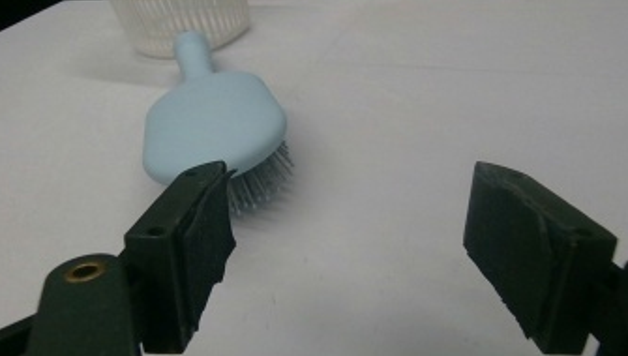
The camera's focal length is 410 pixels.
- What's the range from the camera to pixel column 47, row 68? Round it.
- about 42 centimeters
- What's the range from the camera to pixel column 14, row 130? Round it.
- about 32 centimeters
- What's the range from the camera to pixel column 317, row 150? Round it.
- about 24 centimeters
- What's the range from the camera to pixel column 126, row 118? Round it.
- about 31 centimeters
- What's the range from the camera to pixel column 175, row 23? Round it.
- about 35 centimeters
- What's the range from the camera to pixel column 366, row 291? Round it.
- about 16 centimeters
